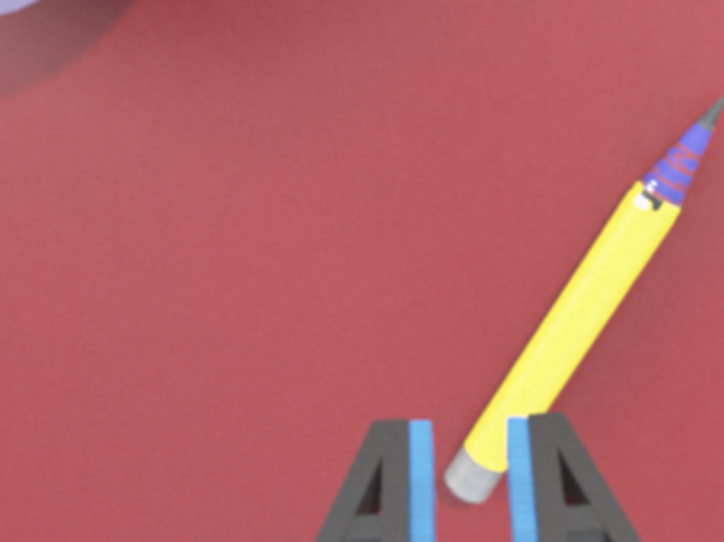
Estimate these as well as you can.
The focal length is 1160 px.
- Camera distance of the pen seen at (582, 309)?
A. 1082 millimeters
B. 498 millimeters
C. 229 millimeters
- C.
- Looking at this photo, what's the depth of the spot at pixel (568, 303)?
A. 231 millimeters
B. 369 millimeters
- A.
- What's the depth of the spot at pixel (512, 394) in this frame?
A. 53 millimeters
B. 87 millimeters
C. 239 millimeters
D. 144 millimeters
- C.
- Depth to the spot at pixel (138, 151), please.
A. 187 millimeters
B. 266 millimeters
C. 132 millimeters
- B.
